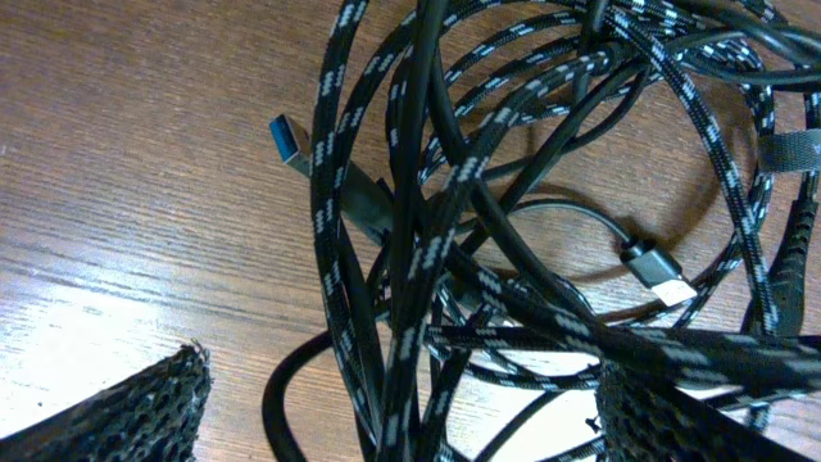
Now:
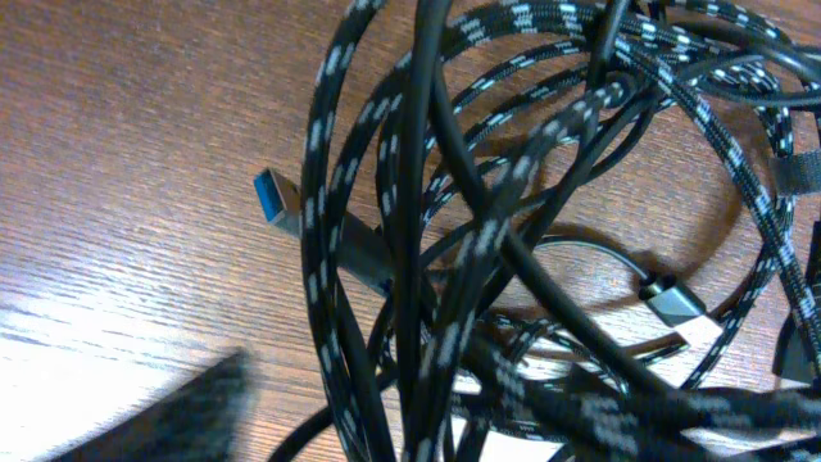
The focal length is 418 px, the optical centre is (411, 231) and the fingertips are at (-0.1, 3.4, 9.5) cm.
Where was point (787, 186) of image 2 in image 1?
[769, 165]
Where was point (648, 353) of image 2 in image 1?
[628, 319]
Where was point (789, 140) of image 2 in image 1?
[771, 119]
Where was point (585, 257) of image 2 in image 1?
[571, 221]
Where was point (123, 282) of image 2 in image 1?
[150, 226]
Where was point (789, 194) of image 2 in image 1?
[769, 172]
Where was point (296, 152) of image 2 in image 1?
[312, 96]
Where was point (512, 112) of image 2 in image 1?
[508, 76]
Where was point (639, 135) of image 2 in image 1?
[628, 107]
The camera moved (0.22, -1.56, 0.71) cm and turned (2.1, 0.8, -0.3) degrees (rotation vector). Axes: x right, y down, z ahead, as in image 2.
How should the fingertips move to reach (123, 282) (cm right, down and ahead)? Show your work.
Same point in image 1: (150, 226)
Lens distortion: small
Corrected for the turn = (150, 226) rotated by (-2.1, -0.8, 0.3) degrees = (142, 240)
Disparity in y = 240 − 282 = -42 px
Pixels from centre = 240 − 231 = 9 px
Depth = (focal length × move down − pixels from centre × move ahead) ÷ disparity = (418 × (-1.56) − 9 × 0.71) ÷ (-42) = (-652.08 − 6.39) ÷ (-42) = -658.47 ÷ (-42) = 15.7 cm
Right of the camera = (x − centre x) × depth ÷ focal length = (123 − 411) × 15.7 ÷ 418 = -10.8 cm
Down from the camera = (y − centre y) × depth ÷ focal length = (282 − 231) × 15.7 ÷ 418 = 1.9 cm
From the fingertips = (right, down, depth) − fingertips = (-10.8, 1.9, 15.7) − (-0.1, 3.4, 9.5) = (-10.7, -1.5, 6.2) cm
Between the fingers? no
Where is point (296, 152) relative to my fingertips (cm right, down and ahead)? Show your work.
Same point in image 1: (312, 96)
Lens distortion: small
Corrected for the turn = (312, 96) rotated by (-2.1, -0.8, 0.3) degrees = (308, 112)
Disparity in y = 112 − 152 = -40 px
Pixels from centre = 112 − 231 = -119 px
Depth = (focal length × move down − pixels from centre × move ahead) ÷ disparity = (418 × (-1.56) − (-119) × 0.71) ÷ (-40) = (-652.08 − (-84.49)) ÷ (-40) = -567.59 ÷ (-40) = 14.2 cm
Right of the camera = (x − centre x) × depth ÷ focal length = (296 − 411) × 14.2 ÷ 418 = -3.9 cm
Down from the camera = (y − centre y) × depth ÷ focal length = (152 − 231) × 14.2 ÷ 418 = -2.7 cm
From the fingertips = (right, down, depth) − fingertips = (-3.9, -2.7, 14.2) − (-0.1, 3.4, 9.5) = (-3.8, -6.1, 4.7) cm
Between the fingers? no
